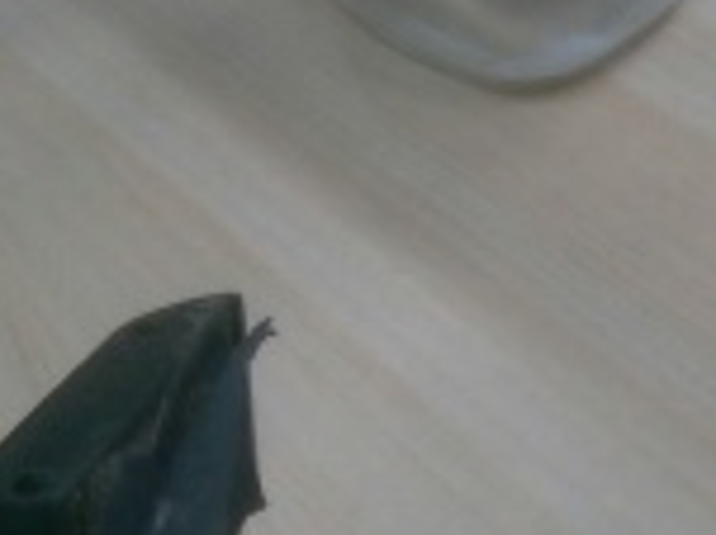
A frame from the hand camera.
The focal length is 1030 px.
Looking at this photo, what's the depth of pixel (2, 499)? 2.6 in
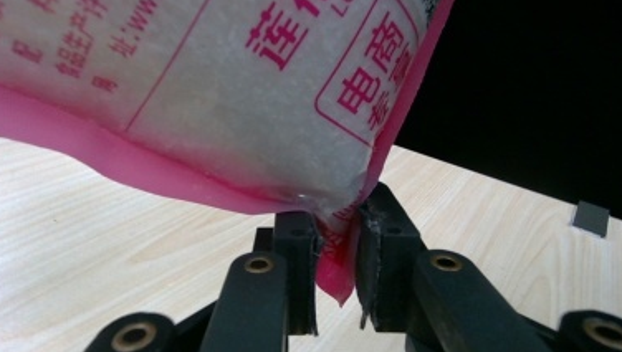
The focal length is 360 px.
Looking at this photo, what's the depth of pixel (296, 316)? 3.1 in
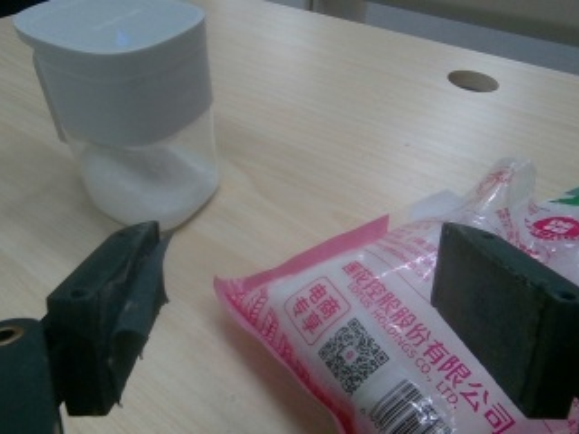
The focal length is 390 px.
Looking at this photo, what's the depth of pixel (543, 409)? 2.8 in
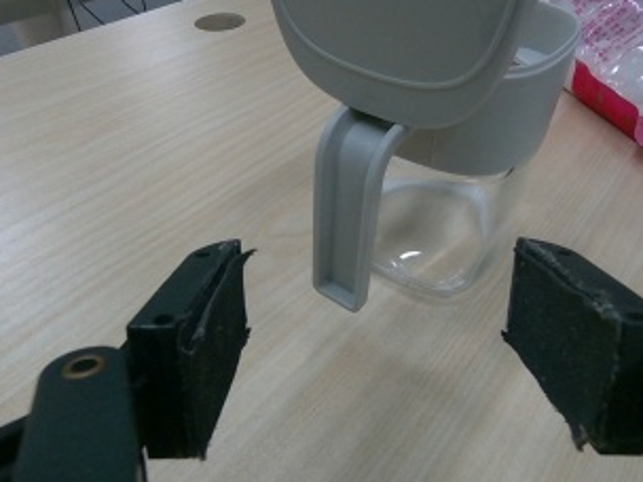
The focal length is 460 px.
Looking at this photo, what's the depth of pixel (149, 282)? 8.5 in
